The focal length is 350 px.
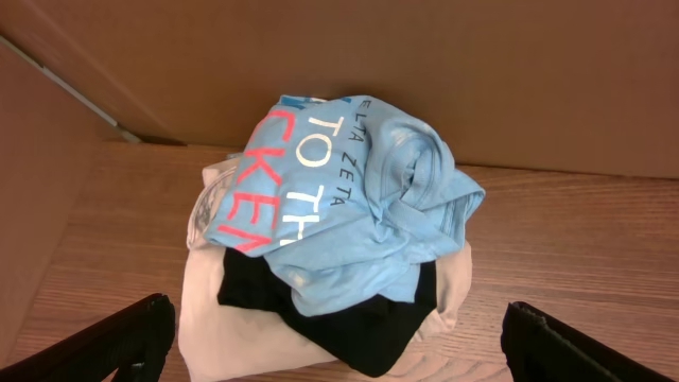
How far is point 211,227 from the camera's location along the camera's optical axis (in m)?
0.324

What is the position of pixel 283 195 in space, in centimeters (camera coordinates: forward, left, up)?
(31.6, 5.2, -0.3)

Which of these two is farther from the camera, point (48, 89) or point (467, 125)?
point (48, 89)

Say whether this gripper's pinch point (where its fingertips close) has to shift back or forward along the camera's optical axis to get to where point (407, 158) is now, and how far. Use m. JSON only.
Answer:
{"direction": "forward", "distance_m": 0.206}

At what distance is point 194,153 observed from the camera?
0.532m

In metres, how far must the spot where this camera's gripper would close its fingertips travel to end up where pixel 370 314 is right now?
0.242

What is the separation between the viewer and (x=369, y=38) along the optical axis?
0.939ft

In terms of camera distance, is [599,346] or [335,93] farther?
[335,93]

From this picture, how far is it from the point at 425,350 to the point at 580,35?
0.349 m

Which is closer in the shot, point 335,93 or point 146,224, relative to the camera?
point 335,93

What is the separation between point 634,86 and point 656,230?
25.6cm

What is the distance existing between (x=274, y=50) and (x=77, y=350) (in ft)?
0.995

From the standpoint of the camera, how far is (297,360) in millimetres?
351

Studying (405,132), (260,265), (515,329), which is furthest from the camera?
(260,265)

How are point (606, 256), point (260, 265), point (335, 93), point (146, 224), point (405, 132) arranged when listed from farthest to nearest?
point (146, 224) → point (606, 256) → point (335, 93) → point (260, 265) → point (405, 132)

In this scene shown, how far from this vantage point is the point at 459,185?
0.311m

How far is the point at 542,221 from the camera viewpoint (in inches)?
18.09

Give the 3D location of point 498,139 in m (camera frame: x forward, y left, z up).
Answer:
(0.418, -0.192, 0.064)

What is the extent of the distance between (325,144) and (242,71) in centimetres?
12.4

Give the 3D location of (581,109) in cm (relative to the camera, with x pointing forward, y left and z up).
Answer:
(34.0, -24.1, 8.2)

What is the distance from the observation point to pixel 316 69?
1.109 ft

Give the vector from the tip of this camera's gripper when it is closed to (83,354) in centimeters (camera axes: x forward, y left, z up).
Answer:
(-3.2, 4.7, 0.4)

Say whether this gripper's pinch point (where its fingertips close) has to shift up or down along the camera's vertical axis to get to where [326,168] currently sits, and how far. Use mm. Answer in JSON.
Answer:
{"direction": "up", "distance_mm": 56}

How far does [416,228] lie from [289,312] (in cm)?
14.9

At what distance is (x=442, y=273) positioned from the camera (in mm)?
361

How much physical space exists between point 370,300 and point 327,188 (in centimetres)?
10.9

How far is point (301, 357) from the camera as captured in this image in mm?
349
